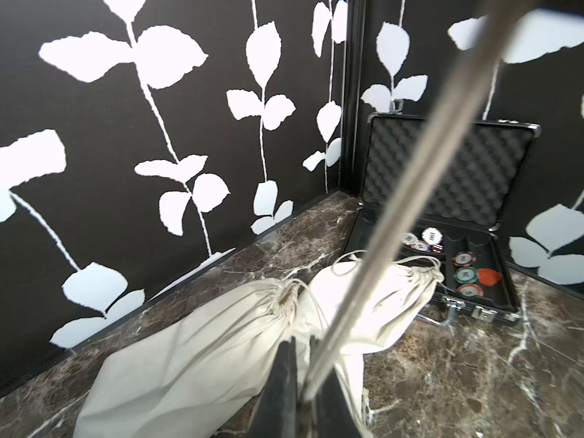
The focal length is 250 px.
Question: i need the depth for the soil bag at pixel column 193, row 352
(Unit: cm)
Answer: 29.7 centimeters

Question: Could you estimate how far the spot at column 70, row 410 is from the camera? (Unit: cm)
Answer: 35.6 centimeters

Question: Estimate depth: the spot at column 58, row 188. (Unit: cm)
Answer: 35.7 centimeters

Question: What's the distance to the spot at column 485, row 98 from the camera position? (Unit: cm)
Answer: 46.5 centimeters

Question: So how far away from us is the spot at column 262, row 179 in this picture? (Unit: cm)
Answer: 59.5 centimeters

